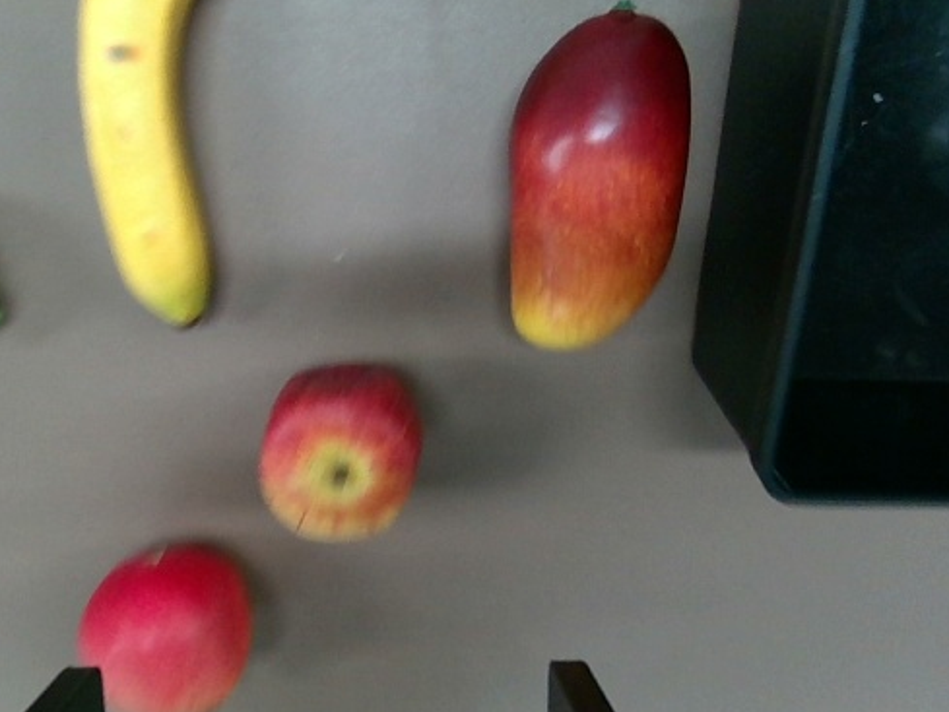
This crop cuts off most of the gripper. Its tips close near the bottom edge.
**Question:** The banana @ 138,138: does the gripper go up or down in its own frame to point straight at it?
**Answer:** up

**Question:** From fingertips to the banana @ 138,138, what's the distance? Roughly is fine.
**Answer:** about 8 inches

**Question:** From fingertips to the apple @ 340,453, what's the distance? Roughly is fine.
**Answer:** about 5 inches

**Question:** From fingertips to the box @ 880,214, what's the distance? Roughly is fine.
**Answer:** about 11 inches

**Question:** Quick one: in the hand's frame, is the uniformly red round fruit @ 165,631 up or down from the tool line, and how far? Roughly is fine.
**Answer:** 2 inches down

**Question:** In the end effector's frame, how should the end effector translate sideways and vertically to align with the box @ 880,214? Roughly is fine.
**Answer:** 8 inches right / 5 inches up

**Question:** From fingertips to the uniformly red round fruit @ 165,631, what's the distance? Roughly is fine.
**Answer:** about 7 inches

